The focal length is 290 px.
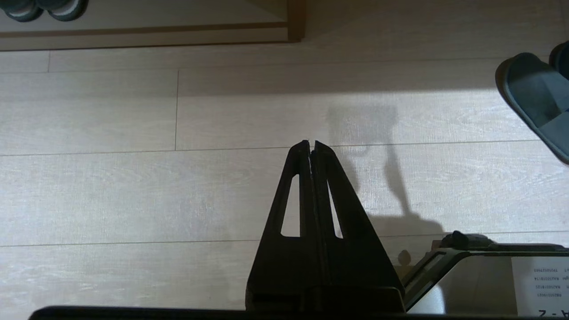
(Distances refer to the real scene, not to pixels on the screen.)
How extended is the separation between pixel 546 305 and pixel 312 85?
534 mm

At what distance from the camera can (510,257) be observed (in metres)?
0.363

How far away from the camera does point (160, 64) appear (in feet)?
2.208

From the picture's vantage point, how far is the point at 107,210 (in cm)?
62.5

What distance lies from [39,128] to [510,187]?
1056 millimetres

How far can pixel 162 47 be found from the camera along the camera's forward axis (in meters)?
0.680

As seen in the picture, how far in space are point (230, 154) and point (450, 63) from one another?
0.544 m

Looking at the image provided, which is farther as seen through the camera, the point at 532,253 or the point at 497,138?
the point at 497,138

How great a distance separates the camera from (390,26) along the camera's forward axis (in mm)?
678

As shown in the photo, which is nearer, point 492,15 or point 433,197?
point 433,197

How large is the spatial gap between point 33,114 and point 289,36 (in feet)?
2.016

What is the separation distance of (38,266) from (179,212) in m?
0.316

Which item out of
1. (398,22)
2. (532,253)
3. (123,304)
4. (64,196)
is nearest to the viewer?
(532,253)

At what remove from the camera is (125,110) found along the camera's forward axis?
0.658 metres

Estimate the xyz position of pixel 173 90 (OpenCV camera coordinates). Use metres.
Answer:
(-0.258, -0.166, 0.664)

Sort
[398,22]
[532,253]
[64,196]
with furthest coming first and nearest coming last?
[398,22]
[64,196]
[532,253]

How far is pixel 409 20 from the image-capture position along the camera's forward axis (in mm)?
680

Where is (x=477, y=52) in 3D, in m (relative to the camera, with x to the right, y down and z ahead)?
(0.444, -0.254, 0.665)

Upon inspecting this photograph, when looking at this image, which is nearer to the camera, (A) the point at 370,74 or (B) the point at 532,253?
(B) the point at 532,253

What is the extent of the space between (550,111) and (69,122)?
1046 millimetres

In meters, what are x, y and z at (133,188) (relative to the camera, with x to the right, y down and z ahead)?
(-0.333, 0.058, 0.631)

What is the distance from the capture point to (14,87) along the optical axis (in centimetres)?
66.8

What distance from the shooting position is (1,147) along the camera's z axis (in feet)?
2.121
